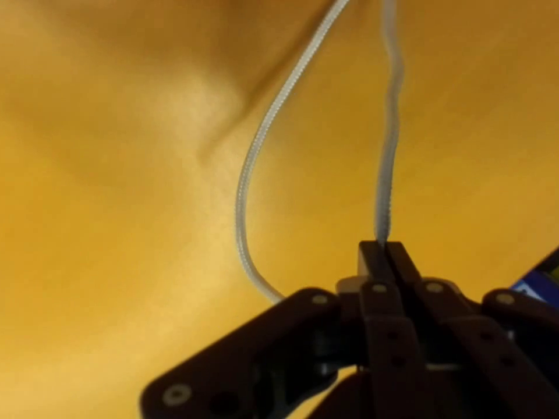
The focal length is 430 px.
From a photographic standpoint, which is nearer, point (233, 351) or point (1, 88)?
point (233, 351)

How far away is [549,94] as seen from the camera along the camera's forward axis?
1.052 feet

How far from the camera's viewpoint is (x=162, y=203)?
27.7 centimetres

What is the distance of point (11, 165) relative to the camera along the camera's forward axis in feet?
0.792

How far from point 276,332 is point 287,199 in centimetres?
20.1

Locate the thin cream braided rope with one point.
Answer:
[393,117]

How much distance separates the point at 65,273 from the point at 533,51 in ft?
1.161

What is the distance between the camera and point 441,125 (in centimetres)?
30.7

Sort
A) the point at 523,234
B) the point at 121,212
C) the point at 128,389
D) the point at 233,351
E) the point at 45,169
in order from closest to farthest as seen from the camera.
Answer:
the point at 233,351 < the point at 45,169 < the point at 121,212 < the point at 128,389 < the point at 523,234

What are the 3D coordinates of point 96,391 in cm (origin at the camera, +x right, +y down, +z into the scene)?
(-14.4, 14.4, 34.7)

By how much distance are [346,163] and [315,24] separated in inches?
3.78

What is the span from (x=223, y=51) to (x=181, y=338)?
0.222 m

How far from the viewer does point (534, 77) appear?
308 mm

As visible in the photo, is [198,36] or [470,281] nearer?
[198,36]

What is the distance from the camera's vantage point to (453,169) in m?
0.332

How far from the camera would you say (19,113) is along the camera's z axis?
0.229 m

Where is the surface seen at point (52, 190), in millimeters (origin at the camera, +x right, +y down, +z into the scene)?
(-130, -11, 255)

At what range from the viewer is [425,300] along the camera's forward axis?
11.9 cm
